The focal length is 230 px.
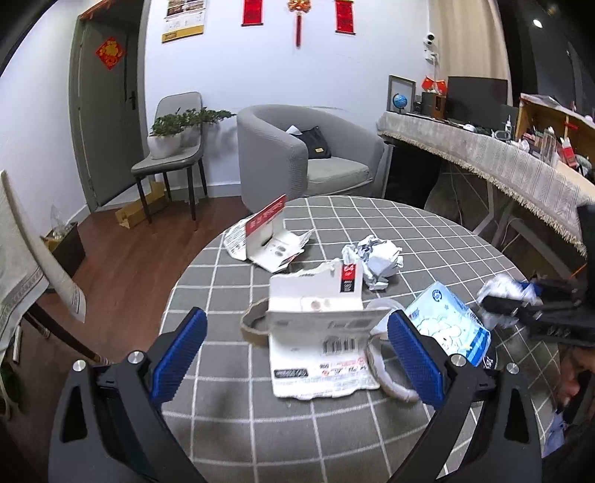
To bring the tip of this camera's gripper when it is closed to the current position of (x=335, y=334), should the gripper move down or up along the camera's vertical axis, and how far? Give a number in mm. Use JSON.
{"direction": "down", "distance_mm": 28}

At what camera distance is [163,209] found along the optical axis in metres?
1.523

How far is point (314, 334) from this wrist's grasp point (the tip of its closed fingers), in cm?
3.6

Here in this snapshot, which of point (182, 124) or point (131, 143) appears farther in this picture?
point (131, 143)

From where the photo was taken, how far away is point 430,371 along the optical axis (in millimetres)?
63

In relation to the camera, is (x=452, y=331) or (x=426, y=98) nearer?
(x=452, y=331)

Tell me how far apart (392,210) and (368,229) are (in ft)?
0.318

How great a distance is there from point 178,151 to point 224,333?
1.366 metres

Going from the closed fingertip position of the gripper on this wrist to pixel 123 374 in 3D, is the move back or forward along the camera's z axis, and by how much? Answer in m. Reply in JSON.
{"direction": "back", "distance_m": 0.079}

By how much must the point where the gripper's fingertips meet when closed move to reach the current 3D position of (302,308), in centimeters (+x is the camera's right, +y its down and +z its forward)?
(0.6, 1.3, 4.1)

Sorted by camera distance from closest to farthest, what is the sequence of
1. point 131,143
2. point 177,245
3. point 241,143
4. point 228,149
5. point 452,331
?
point 452,331
point 241,143
point 177,245
point 228,149
point 131,143

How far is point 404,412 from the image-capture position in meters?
0.118

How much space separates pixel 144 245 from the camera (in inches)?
45.20

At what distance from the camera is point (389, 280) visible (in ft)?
0.764

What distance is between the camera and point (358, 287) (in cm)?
18.3

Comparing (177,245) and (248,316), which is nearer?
(248,316)

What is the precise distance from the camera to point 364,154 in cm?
118.6

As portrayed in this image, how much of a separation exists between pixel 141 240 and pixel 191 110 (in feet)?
2.863

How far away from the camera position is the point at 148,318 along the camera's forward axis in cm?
74.9

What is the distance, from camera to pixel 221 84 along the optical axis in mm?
1199

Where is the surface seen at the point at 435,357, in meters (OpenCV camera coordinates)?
(0.053, 0.042, 0.068)

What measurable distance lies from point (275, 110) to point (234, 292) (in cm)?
134.5

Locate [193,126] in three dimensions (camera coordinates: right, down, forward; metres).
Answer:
(-0.656, -0.772, 1.214)

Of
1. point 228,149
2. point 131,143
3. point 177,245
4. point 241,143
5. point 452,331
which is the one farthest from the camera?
point 131,143

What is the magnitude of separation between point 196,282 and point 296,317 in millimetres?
136

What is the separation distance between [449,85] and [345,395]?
77.60 inches

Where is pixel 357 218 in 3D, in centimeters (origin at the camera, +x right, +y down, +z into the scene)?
(9.5, -4.4, 34.4)
